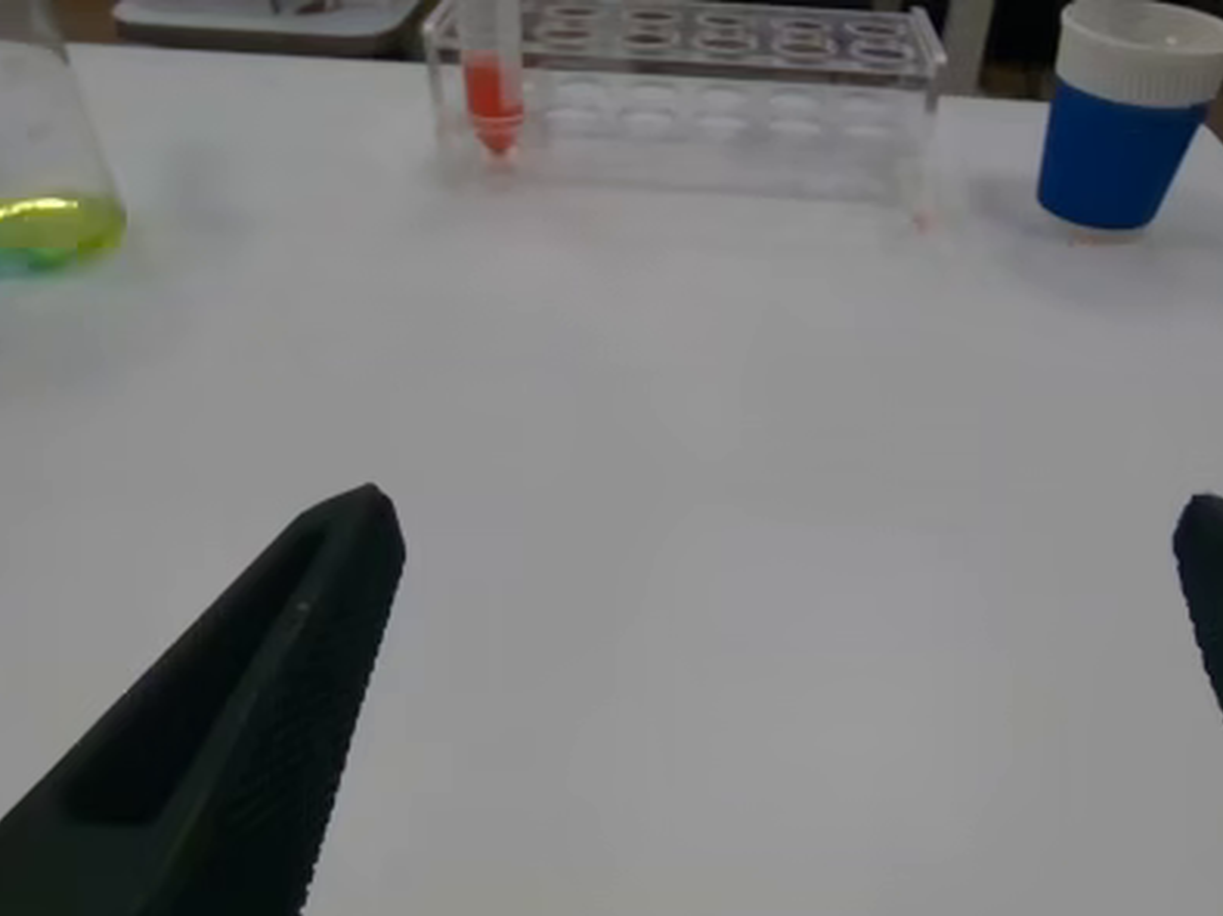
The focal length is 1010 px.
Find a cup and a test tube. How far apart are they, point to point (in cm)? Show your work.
Cup: at (1144, 51), depth ≈ 42.5 cm
Test tube: at (490, 63), depth ≈ 46.2 cm
Offset in the image plane ≈ 28.7 cm
Depth offset = 46.2 - 42.5 = 3.7 cm
Straight-line distance = √(offset in the image plane² + depth offset²) = √(28.7² + 3.7²) = 28.9 cm
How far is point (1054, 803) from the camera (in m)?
0.262
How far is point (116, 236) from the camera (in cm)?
44.2
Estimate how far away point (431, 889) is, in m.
0.236
